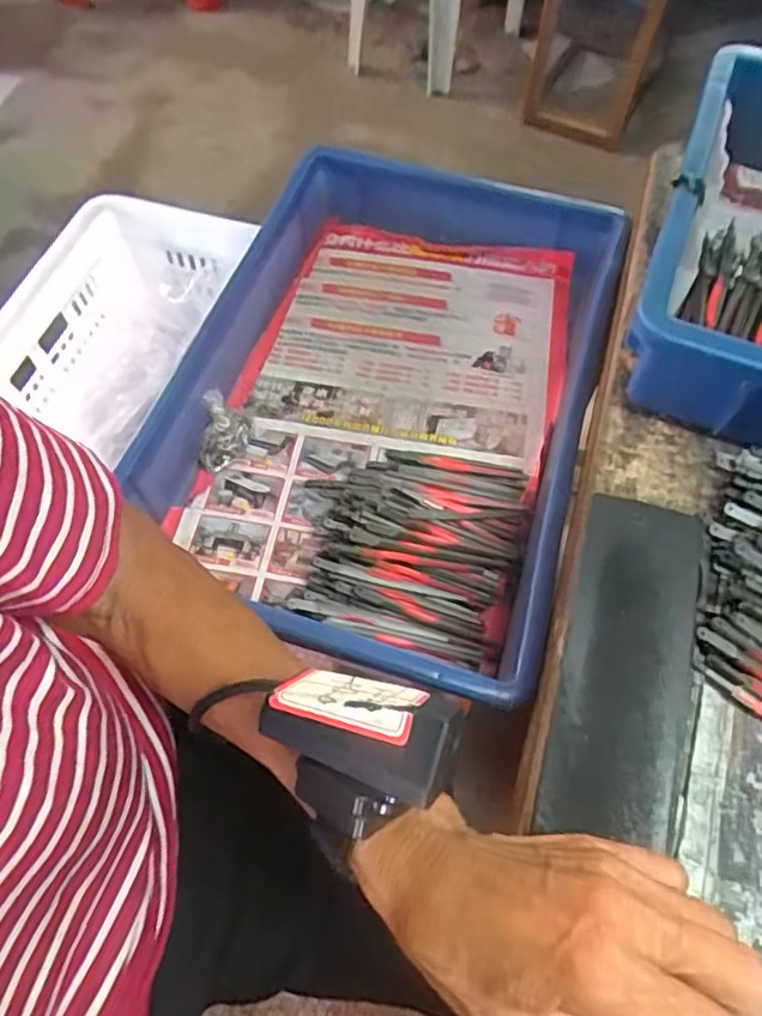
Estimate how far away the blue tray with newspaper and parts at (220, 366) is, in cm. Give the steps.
Opposite edges: (410, 164), (307, 648)
Physical span ≈ 37.8 cm
Span in pixels = √((410 - 307)² + (648 - 164)²) = 495 px
Focal length ≈ 670 px
Depth = focal length × physical span / span in pixels = 670 × 37.8 / 495 = 51.2 cm
